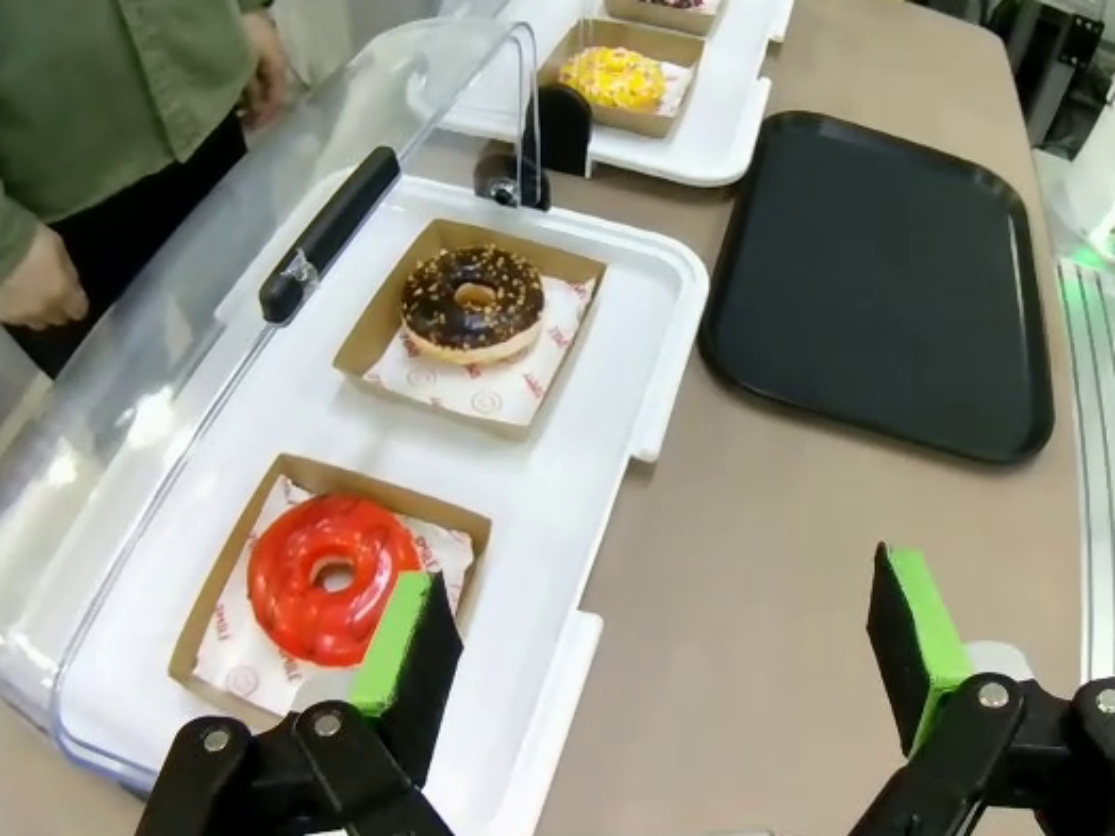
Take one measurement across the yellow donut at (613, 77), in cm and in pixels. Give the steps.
True span: about 9.2 cm
Edge pixels: (563, 71), (664, 84)
Span in pixels = sqrt((664 - 563)^2 + (84 - 71)^2) = 102 px
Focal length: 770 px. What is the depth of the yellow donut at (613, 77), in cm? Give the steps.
Distance = focal length * true span / span in pixels = 770 * 9.2 / 102 = 69.5 cm
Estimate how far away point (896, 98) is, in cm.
75.4
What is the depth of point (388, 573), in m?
0.36
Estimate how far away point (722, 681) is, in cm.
37.6
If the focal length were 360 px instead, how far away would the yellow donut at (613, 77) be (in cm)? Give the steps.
Distance = focal length * true span / span in pixels = 360 * 9.2 / 102 = 32.5 cm
